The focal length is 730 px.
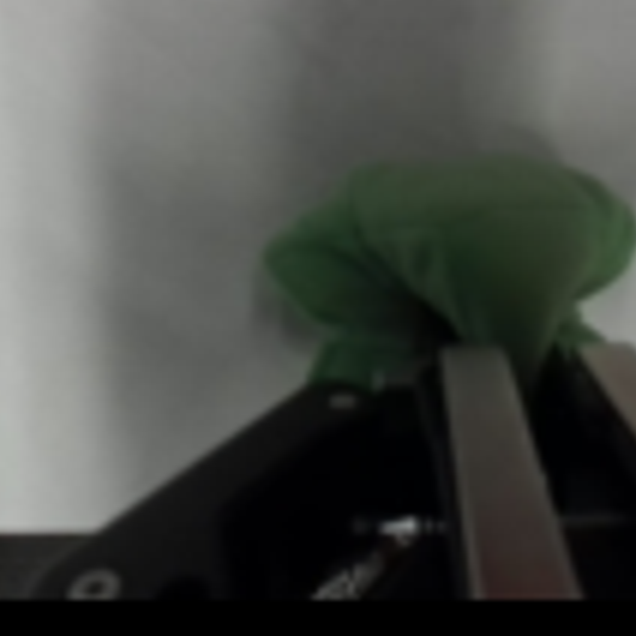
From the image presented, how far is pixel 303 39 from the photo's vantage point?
179 millimetres

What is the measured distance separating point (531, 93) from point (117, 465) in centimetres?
16.4

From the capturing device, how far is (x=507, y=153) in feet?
0.64

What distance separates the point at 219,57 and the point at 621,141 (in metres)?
0.11

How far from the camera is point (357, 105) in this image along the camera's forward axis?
18.7 centimetres

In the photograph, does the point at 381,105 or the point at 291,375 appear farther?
the point at 291,375

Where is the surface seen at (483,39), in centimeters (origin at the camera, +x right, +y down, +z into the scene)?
(4.3, -7.3, 18.1)

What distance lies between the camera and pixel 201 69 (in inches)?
7.13

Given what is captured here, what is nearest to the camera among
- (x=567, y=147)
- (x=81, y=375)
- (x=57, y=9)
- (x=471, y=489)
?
(x=471, y=489)

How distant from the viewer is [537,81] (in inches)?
7.34

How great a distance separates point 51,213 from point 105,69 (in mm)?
42

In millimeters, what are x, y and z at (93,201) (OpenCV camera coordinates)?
(-60, -32, 195)

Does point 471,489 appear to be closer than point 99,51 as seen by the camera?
Yes

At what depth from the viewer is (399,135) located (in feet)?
0.63

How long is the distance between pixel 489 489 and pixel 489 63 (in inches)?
5.25

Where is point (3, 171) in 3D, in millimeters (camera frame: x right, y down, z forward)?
(-83, -39, 190)

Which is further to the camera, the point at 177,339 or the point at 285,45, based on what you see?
the point at 177,339

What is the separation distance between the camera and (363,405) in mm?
109

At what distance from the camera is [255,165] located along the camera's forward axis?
0.19 metres

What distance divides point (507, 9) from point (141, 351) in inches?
5.47

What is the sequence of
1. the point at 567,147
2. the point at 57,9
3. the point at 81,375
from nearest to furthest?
the point at 57,9 < the point at 567,147 < the point at 81,375

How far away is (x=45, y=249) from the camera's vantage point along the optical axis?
0.20 m

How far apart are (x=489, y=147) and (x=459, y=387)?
0.352 ft
